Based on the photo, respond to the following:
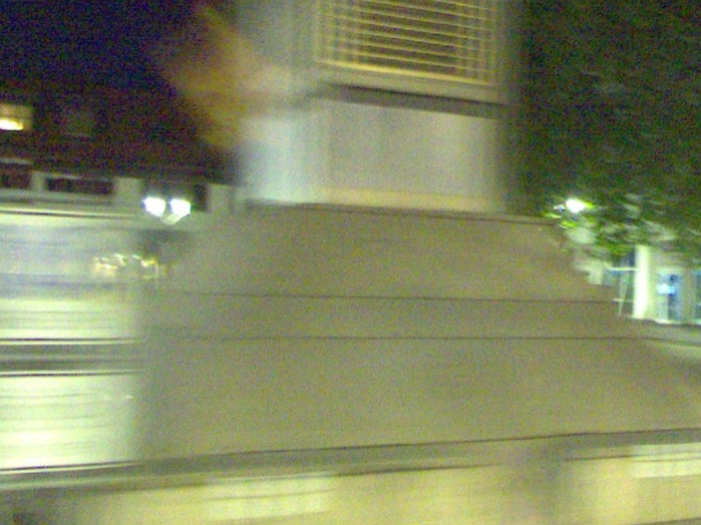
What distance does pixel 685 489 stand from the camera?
21.0ft

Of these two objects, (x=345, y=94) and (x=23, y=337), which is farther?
(x=345, y=94)

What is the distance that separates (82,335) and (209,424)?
45.2 inches

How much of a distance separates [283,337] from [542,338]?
1879mm

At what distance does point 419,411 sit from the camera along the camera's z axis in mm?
6230

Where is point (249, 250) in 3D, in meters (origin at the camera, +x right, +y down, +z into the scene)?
(-0.65, -0.06, 6.51)

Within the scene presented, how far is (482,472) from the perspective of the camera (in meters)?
6.07

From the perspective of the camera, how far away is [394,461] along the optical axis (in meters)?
5.55

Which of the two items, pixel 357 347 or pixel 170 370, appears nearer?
pixel 170 370

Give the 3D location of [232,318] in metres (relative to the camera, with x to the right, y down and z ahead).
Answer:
(-0.72, 0.33, 6.15)

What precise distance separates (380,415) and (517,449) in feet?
3.09

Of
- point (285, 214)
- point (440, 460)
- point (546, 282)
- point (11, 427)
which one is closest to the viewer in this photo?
point (11, 427)

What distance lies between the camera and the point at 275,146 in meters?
8.17

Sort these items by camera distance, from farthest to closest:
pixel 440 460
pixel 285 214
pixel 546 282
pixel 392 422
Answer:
pixel 546 282 → pixel 285 214 → pixel 392 422 → pixel 440 460

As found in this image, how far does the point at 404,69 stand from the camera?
765 cm

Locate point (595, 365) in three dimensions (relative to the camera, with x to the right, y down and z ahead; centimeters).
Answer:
(176, 71, 694)

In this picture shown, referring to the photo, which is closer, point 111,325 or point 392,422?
point 111,325

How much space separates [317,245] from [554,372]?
1.84 metres

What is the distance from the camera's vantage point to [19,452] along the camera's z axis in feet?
15.2

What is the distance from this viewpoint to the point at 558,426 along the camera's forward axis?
634 cm

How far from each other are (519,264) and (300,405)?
2.17m

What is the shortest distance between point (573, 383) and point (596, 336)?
51 cm

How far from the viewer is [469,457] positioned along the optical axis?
5.90m
